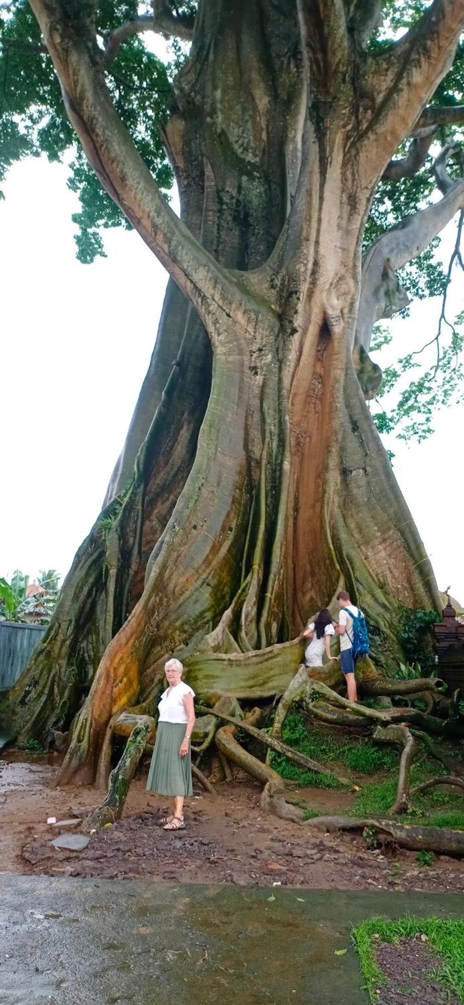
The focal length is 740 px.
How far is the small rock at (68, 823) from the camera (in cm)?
476.2
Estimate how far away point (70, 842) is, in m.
4.36
